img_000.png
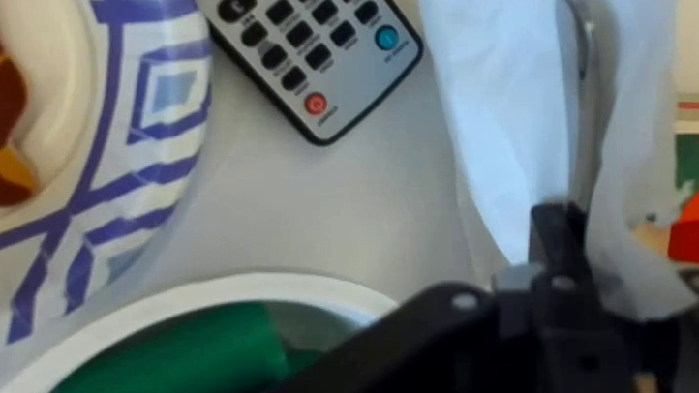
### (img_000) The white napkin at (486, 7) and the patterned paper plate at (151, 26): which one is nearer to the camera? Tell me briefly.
Going with the white napkin.

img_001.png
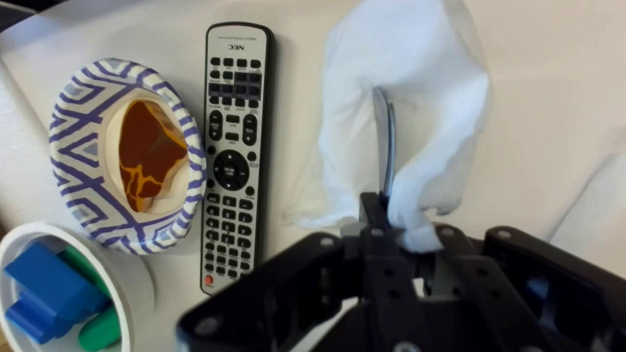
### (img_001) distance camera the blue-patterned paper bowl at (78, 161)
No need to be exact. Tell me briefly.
Maybe 0.30 m.

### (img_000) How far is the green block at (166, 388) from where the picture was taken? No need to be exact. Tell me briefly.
It's 0.23 m away.

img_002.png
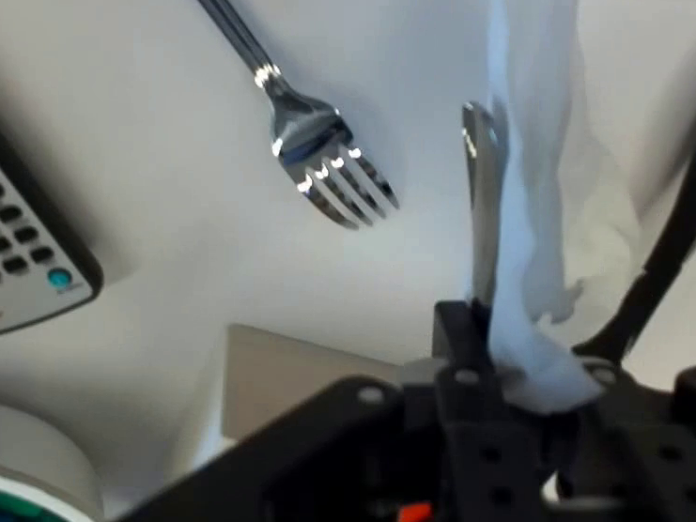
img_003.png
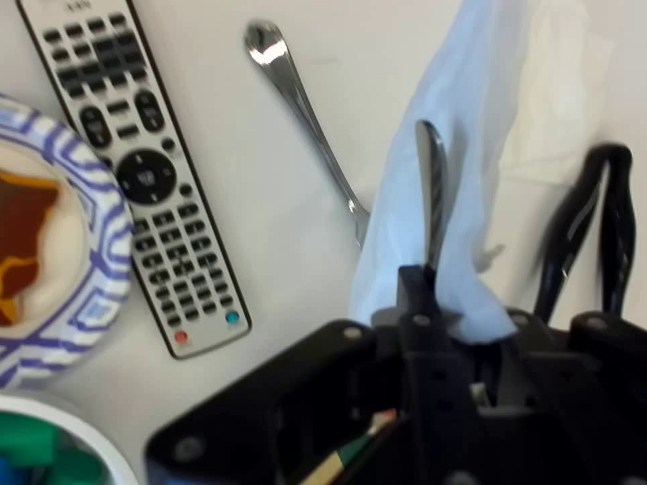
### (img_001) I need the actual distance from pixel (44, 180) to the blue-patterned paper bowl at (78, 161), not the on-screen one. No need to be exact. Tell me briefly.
Close to 0.08 m.

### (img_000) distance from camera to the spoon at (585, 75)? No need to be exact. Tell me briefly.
About 0.15 m.

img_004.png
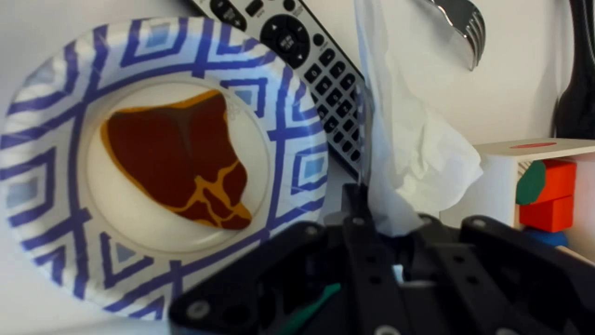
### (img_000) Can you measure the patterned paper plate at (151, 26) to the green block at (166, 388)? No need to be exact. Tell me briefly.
About 0.11 m apart.

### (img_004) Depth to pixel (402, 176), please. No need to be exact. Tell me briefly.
Close to 0.15 m.

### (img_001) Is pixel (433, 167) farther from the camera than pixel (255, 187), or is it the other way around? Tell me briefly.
Pixel (255, 187) is further.

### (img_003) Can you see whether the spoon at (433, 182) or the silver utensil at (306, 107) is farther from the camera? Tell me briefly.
The more distant is the silver utensil.

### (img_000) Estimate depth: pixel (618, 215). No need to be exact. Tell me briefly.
0.14 m from the camera.

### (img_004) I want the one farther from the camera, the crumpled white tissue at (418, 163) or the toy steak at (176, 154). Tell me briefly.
The farther one is the toy steak.

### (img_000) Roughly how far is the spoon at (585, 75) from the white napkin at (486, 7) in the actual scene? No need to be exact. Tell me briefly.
Best guess: 0.03 m.

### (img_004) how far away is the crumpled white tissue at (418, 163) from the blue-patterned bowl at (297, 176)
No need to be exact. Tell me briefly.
Just about 0.08 m.

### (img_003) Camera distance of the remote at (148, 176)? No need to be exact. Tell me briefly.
Roughly 0.27 m.

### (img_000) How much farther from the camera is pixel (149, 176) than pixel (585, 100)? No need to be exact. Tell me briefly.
Close to 0.06 m.

